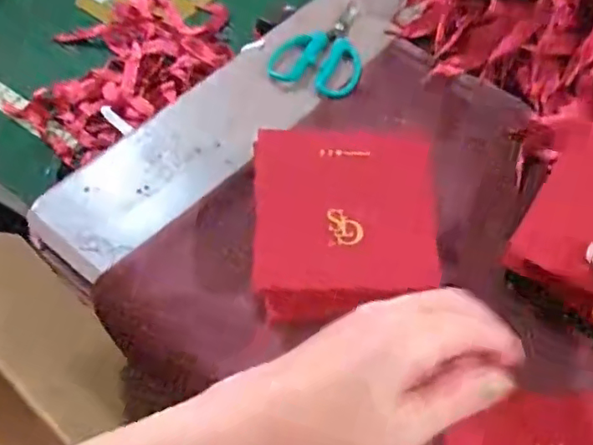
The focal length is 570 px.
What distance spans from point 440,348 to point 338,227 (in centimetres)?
20.6

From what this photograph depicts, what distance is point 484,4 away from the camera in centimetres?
55.6

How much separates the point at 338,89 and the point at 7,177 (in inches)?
20.89

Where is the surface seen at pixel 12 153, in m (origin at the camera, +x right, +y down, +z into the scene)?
(-0.403, -0.097, 0.867)

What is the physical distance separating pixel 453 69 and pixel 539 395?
1.088 ft

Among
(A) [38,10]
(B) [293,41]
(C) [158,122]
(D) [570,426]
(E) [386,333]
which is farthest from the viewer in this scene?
(A) [38,10]

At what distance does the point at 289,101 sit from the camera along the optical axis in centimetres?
58.6

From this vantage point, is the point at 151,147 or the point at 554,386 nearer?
the point at 554,386

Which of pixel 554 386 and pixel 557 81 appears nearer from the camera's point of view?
pixel 554 386

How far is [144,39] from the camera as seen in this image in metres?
0.990

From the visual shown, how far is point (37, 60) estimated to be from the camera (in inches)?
45.53

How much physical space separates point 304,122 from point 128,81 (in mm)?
491

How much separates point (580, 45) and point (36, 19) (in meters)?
0.985

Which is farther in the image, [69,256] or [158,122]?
[158,122]

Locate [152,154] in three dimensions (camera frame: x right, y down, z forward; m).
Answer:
(-0.130, -0.061, 0.543)

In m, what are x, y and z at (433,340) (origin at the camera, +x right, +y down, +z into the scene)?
(0.061, 0.052, 0.246)

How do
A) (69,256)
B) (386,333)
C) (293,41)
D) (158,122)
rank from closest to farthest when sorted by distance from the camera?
(386,333) < (69,256) < (158,122) < (293,41)

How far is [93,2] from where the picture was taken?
1.081 metres

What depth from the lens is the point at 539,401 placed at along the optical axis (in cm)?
38.9

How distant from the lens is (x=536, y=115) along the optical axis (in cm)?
53.5

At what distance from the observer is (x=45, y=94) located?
91.7cm

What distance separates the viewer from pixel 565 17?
20.34 inches

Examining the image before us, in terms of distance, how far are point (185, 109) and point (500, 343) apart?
1.327ft
